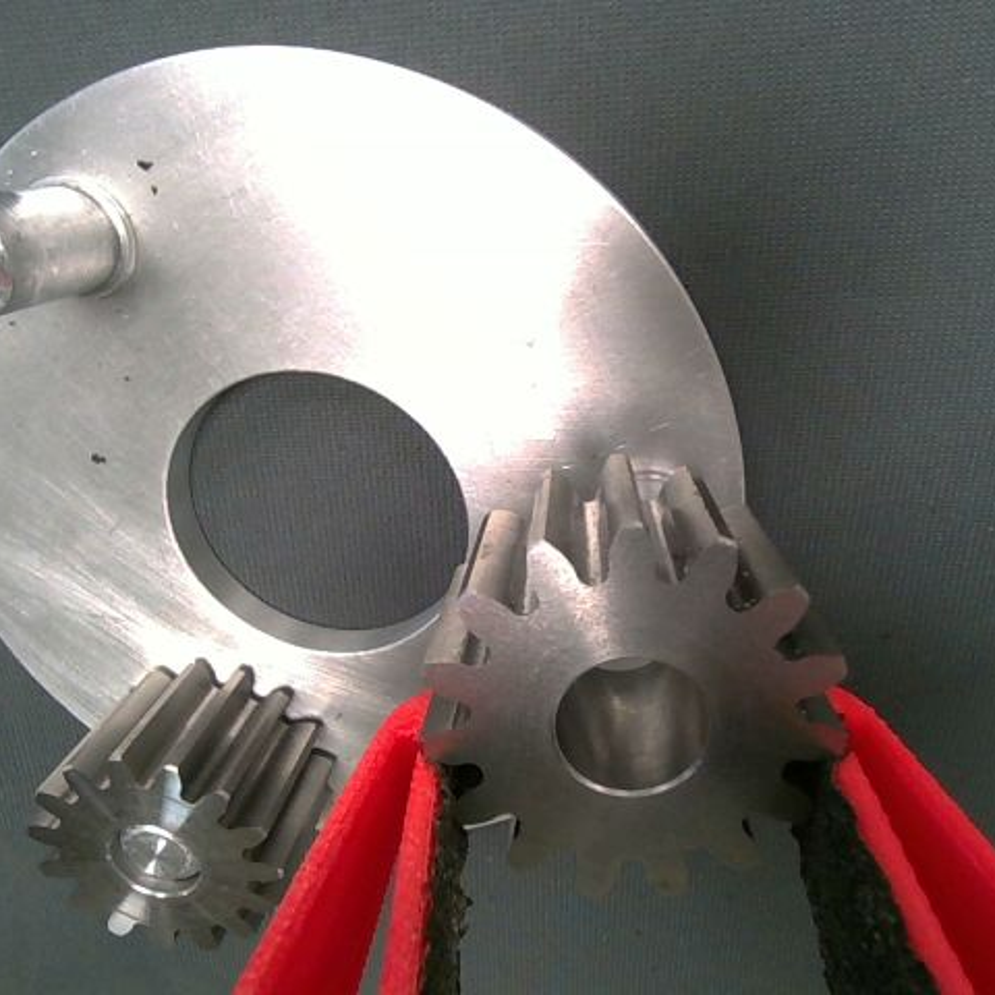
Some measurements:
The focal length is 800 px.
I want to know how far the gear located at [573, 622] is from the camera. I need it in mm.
Approx. 73 mm
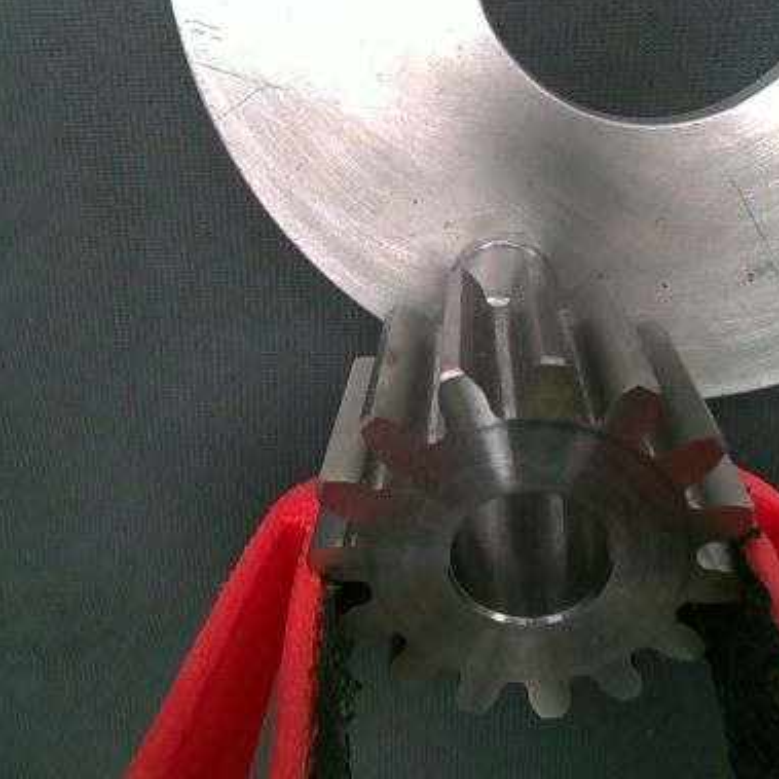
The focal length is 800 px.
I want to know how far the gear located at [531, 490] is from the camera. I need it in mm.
Approx. 72 mm
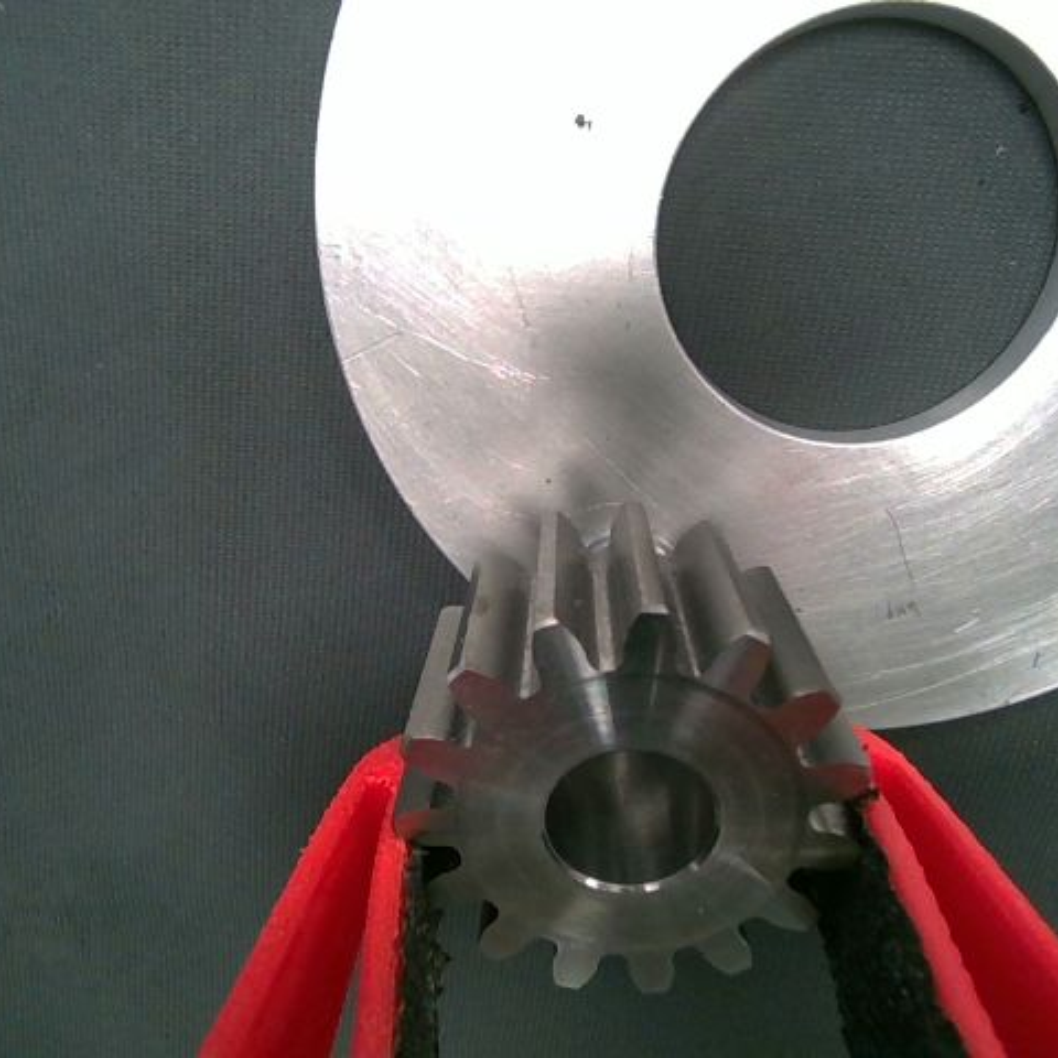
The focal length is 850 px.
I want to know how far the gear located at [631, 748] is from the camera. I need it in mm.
Approx. 72 mm
